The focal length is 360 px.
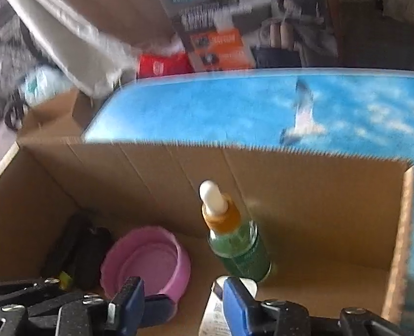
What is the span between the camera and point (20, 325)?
7.6 centimetres

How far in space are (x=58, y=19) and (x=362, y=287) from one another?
1345 millimetres

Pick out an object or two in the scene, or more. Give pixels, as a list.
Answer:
- box (58,116)

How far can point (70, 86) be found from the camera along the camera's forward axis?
1.502 metres

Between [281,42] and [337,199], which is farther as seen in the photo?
[281,42]

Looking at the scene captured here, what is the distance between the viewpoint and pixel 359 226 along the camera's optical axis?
0.678ft

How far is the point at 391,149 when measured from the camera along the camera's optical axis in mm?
307

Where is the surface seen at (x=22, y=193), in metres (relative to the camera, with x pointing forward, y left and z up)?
(0.313, 0.171, -0.022)

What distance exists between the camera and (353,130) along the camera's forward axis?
0.336 m

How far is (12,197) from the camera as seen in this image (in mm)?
304

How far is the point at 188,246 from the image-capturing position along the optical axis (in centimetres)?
30.9

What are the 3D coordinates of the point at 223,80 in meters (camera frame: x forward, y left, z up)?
(0.465, -0.023, 0.113)

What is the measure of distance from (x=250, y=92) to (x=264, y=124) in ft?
0.208

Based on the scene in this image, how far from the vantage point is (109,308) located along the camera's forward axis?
0.104m

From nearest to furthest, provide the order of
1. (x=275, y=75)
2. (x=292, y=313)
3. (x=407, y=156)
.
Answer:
(x=292, y=313), (x=407, y=156), (x=275, y=75)

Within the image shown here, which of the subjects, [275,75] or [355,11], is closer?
[275,75]

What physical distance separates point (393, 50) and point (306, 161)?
1.175 meters

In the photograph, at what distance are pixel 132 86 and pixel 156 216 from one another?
0.935ft
